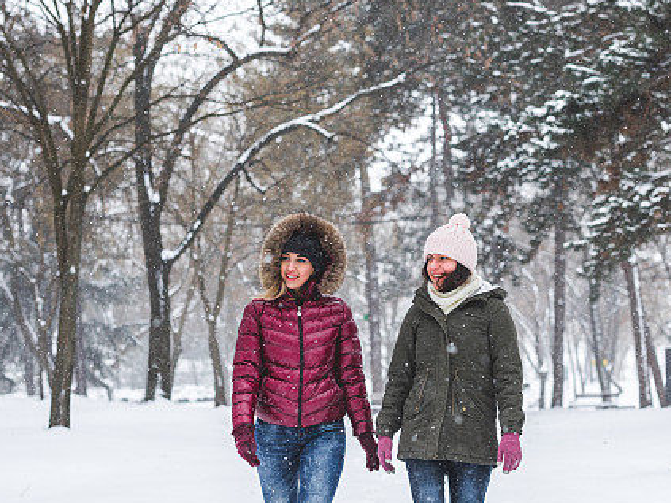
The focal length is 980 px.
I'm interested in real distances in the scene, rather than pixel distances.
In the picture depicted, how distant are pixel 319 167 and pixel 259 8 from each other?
579 inches

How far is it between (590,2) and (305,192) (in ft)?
53.4

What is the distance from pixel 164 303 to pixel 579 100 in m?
9.35

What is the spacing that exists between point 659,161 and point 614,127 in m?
7.80

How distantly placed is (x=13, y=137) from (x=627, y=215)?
1810cm

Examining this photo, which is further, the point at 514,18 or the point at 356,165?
the point at 356,165

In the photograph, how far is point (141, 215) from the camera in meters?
21.0

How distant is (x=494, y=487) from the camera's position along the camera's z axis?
10.8 m

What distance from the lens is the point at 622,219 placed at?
17.9 meters

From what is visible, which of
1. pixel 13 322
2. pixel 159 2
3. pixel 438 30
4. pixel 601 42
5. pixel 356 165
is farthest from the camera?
pixel 13 322

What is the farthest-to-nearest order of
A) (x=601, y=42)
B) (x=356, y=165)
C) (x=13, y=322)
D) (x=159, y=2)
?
1. (x=13, y=322)
2. (x=356, y=165)
3. (x=601, y=42)
4. (x=159, y=2)

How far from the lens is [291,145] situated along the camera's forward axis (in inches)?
1200

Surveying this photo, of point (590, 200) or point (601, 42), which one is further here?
point (590, 200)

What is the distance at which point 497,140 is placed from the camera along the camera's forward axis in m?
23.0

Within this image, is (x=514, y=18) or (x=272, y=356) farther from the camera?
(x=514, y=18)

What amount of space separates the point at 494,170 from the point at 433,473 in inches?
718

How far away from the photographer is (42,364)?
31100 mm

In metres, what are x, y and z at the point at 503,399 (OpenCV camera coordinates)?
(0.80, 0.71, 4.62)

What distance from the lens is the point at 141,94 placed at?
1915 centimetres

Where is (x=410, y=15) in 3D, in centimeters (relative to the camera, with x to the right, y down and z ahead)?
(164, -512, 2160)

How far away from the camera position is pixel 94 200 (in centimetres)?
3441

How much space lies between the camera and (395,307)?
4607 cm

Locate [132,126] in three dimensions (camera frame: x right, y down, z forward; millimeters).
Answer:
(-4939, -3055, 25133)
